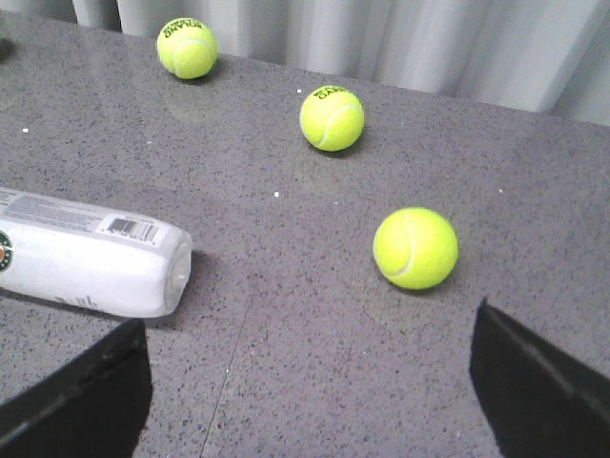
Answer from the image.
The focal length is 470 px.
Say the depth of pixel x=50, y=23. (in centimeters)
It's 65 centimeters away.

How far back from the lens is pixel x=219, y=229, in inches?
Roughly 17 inches.

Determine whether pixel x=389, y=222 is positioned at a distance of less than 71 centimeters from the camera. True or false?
true

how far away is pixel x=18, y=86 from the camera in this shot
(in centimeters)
I'd say 55 centimeters.

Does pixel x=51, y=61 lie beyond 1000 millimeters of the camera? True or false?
false

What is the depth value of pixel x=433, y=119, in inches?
Looks like 23 inches.

